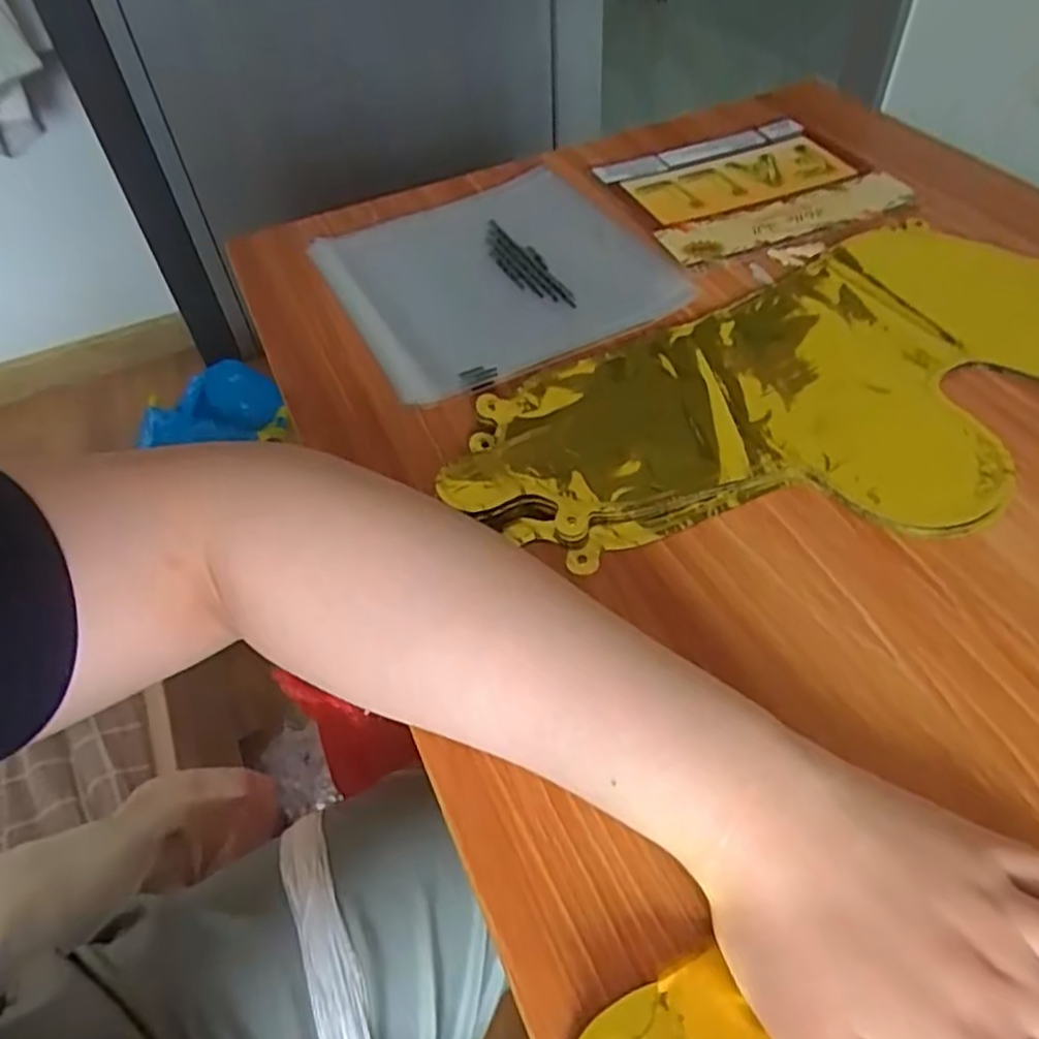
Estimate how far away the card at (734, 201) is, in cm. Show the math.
Edges: (594, 169), (912, 199)
Physical span ≈ 23.7 cm
Span in the image = √((912 − 594)² + (199 − 169)²) = 319 px
Focal length ≈ 740 px
Depth = focal length × physical span / span in the image = 740 × 23.7 / 319 = 55.0 cm
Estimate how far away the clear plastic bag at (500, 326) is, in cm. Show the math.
Edges: (366, 347), (659, 252)
Physical span ≈ 20.9 cm
Span in the image = √((659 − 366)² + (347 − 252)²) = 308 px
Depth = focal length × physical span / span in the image = 740 × 20.9 / 308 = 50.2 cm
